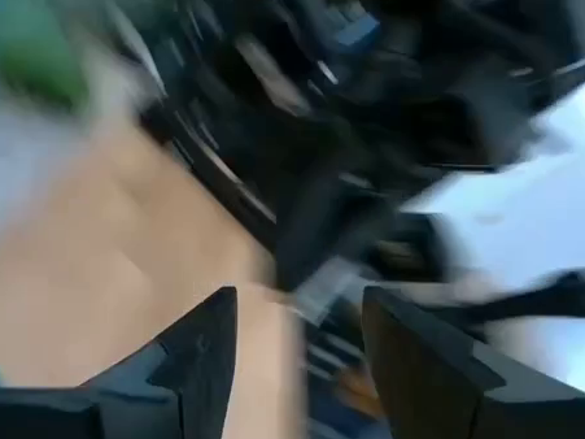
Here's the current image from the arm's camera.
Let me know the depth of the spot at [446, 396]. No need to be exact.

7cm

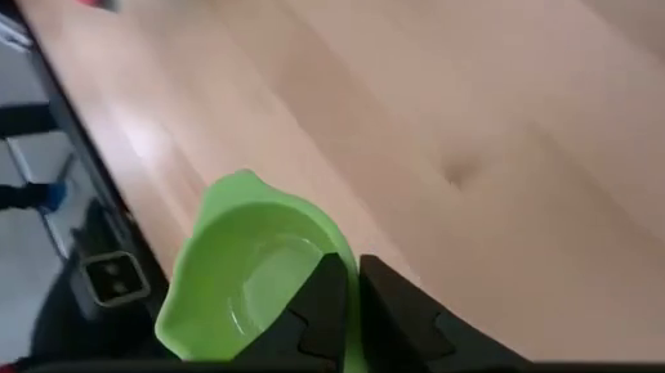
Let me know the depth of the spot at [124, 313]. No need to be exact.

33cm

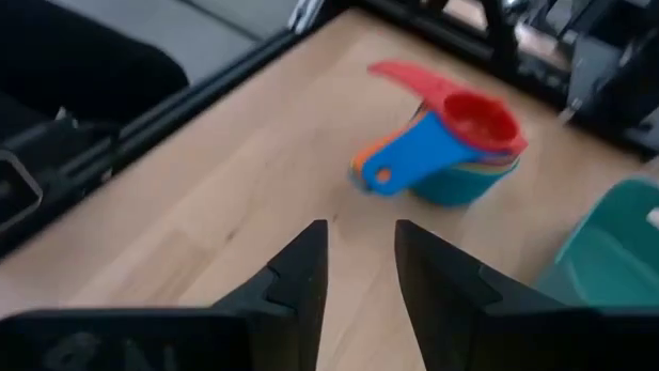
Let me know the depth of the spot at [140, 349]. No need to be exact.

3cm

